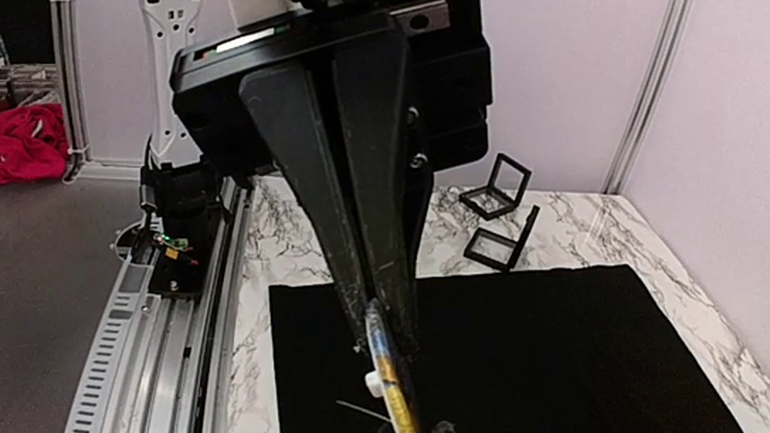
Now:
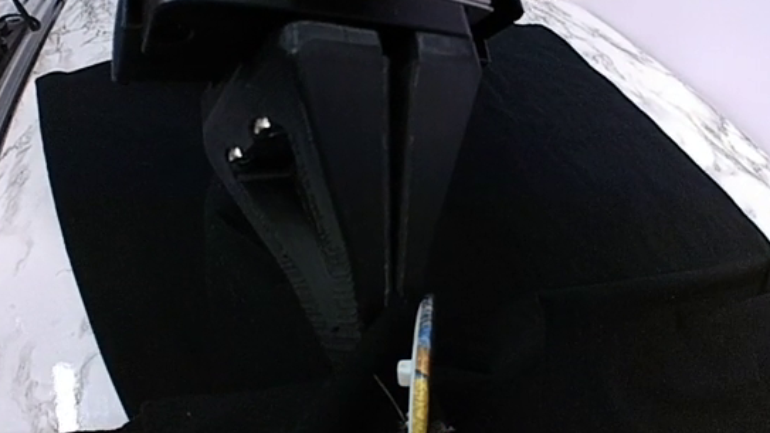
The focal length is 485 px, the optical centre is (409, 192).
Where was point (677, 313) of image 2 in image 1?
out of view
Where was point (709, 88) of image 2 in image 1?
[739, 320]
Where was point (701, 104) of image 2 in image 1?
[728, 335]
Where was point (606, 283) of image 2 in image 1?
out of view
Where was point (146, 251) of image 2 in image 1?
out of view
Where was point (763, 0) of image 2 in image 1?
out of view
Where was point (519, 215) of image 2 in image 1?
out of view
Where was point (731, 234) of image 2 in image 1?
out of view
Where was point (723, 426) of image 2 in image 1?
out of view
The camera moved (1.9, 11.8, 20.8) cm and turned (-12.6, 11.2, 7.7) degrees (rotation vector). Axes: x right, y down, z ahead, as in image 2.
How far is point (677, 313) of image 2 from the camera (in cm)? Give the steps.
Same point in image 1: out of view, so can't triangulate
Estimated depth: about 24.7 cm
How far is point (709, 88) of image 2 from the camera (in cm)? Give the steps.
Same point in image 1: (739, 320)
Lens distortion: too large to triangulate
Estimated depth: about 51.1 cm
